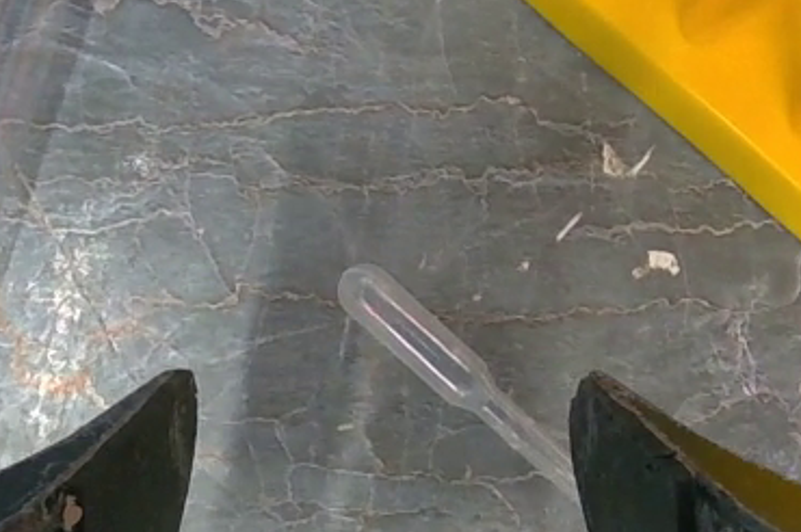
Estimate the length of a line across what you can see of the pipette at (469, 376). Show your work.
Real span ≈ 1.2 cm
Endpoints: (447, 402), (483, 362)
Span in pixels = √((483 - 447)² + (402 - 362)²) = 54 px
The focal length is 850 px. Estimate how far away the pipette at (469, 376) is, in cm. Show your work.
Depth = focal length · real span / span in pixels = 850 · 1.2 / 54 = 18.9 cm
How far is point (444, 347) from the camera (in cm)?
18.9
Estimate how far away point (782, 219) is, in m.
0.192
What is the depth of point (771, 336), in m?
0.196
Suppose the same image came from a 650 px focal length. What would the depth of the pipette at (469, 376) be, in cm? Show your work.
Depth = focal length · real span / span in pixels = 650 · 1.2 / 54 = 14.4 cm
